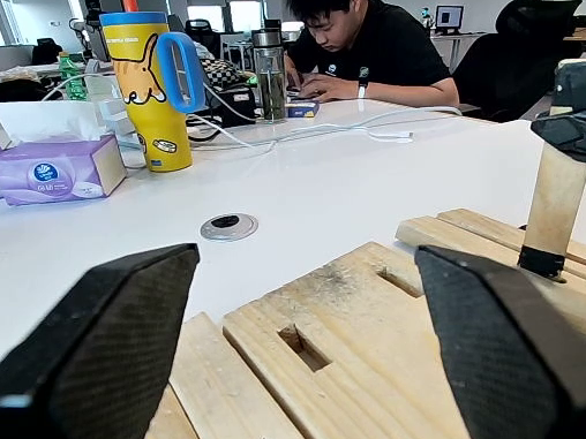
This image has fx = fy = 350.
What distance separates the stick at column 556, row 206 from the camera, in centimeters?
20.7 cm.
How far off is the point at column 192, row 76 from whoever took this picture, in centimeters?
46.5 cm.
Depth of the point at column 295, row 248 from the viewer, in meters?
0.316 m.
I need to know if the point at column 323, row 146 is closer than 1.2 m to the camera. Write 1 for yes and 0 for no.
1
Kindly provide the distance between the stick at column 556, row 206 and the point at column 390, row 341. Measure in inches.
5.2 in.
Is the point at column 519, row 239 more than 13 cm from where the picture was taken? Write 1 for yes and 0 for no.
1
